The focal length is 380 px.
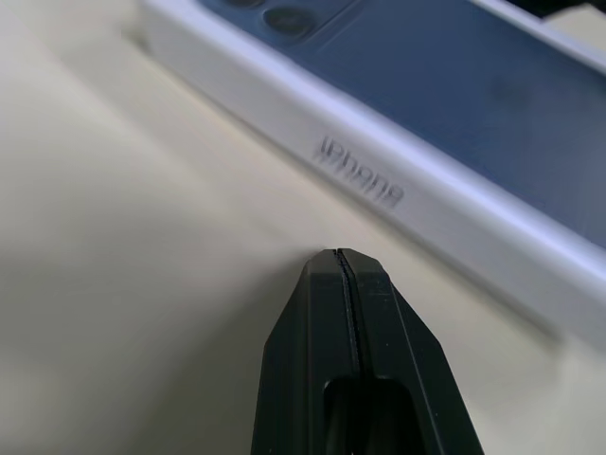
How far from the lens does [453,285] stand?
0.101 m

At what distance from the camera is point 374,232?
0.343 feet

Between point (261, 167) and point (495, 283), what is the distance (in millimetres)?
72

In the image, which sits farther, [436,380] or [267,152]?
[267,152]

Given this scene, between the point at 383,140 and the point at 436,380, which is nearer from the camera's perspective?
the point at 436,380

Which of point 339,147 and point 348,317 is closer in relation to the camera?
point 348,317

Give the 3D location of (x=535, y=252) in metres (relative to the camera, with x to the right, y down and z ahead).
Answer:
(0.054, 0.005, 0.085)

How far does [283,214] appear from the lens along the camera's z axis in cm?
10.4

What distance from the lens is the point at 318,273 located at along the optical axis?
0.076 metres

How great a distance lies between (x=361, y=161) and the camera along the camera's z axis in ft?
0.303

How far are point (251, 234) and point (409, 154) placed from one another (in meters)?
0.045

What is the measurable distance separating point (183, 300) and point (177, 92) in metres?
0.065

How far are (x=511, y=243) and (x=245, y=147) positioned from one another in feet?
0.247

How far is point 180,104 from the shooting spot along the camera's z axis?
11.1 centimetres

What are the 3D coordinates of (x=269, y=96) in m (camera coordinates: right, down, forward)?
(-0.009, -0.034, 0.094)

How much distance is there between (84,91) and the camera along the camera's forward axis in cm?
10.6

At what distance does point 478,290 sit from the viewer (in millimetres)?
101

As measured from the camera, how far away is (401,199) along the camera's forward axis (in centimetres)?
9.5

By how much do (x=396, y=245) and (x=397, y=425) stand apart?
5.4 centimetres

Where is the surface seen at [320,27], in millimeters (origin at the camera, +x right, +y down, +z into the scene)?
(5, -58, 106)

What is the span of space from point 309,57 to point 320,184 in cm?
3.5
